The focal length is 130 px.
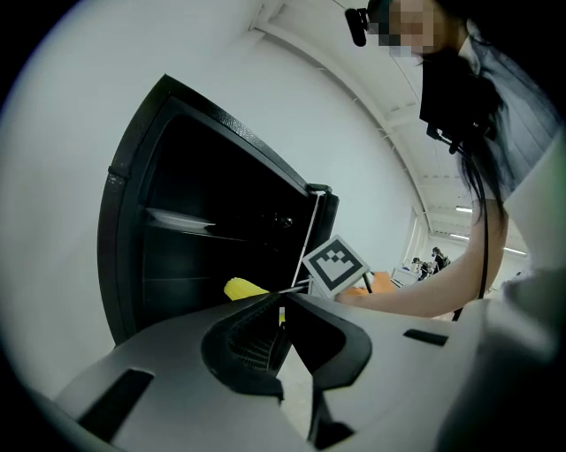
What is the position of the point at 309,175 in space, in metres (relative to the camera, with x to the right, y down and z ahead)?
(0.222, -0.431, 1.072)

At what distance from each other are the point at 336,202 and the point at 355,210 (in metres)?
1.27

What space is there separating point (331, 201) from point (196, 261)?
1.554 ft

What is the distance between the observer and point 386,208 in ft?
5.83

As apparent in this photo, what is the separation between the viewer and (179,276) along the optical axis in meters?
0.38

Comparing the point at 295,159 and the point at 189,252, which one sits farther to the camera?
the point at 295,159

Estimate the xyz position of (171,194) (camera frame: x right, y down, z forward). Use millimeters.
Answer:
(-304, -86, 294)

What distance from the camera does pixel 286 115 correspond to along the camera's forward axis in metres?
0.90

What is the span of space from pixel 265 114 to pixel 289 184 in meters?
0.95

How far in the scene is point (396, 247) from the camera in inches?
88.48

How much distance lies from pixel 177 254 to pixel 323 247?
0.44m

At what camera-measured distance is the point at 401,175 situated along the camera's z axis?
6.606 ft

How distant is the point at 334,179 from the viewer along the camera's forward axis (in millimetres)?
1204

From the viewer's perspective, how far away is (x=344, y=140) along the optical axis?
3.957ft

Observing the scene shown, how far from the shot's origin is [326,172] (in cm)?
115.0

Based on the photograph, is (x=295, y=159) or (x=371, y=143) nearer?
(x=295, y=159)

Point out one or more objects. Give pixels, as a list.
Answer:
- white wall (221, 87)

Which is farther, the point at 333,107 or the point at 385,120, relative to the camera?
the point at 385,120
